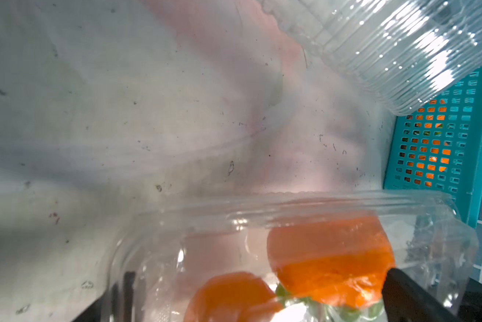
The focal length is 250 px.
how far to the teal basket at 441,146 from the fingertips
[A] 0.462 m
[B] 0.329 m
[C] 0.649 m
[D] 0.911 m
[B]
